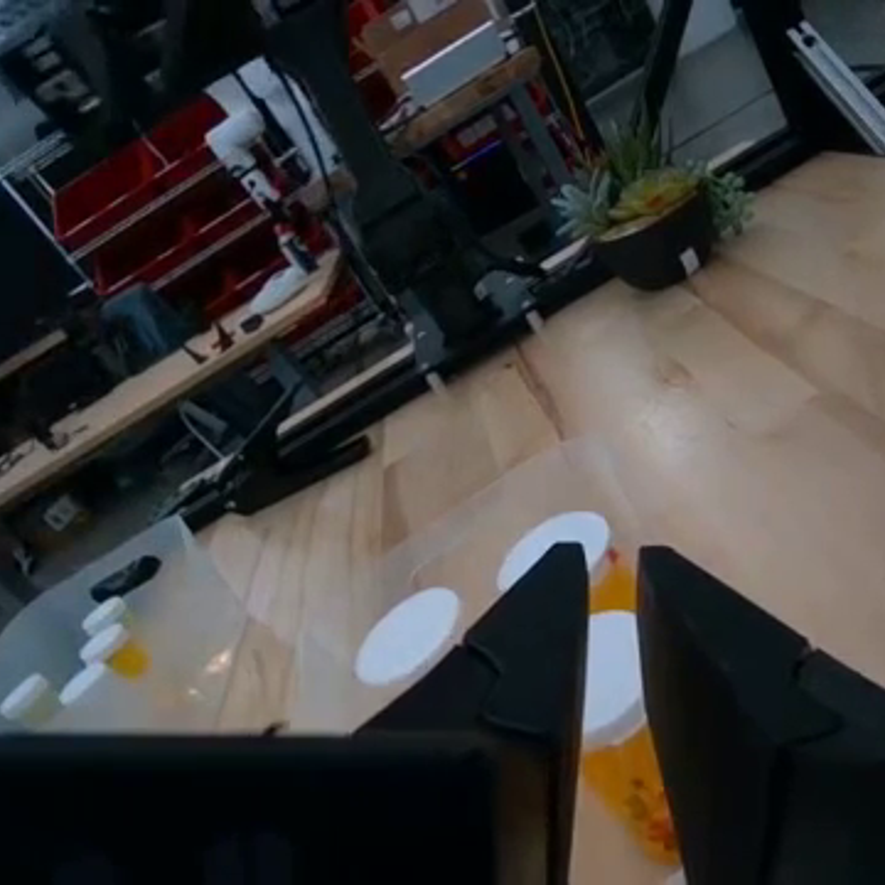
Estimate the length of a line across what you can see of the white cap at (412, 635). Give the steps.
Real size ≈ 4.3 cm
Edge pixels: (366, 682), (453, 595)
Apparent size = √((453 - 366)² + (682 - 595)²) = 123 px
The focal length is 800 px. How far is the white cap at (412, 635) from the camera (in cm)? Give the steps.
Depth = focal length × real size / apparent size = 800 × 4.3 / 123 = 28.0 cm
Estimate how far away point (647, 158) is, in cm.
64.4
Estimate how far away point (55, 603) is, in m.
0.550
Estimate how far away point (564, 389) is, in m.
0.581
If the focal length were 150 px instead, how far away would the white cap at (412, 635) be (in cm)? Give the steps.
Depth = focal length × real size / apparent size = 150 × 4.3 / 123 = 5.2 cm
